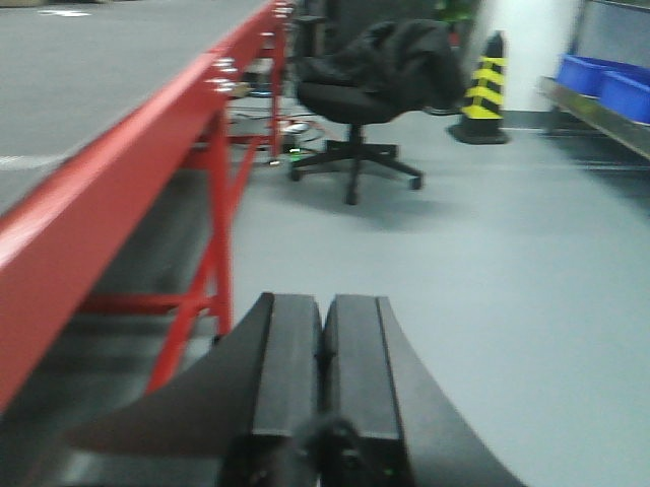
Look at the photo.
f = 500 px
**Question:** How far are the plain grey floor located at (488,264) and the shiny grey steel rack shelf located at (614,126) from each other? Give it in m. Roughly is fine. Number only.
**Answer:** 1.3

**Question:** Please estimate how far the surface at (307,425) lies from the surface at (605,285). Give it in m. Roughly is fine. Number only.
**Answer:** 1.9

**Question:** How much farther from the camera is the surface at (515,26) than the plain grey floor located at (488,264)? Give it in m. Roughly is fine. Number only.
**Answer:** 1.3

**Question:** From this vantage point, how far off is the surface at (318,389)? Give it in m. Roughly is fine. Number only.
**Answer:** 0.1

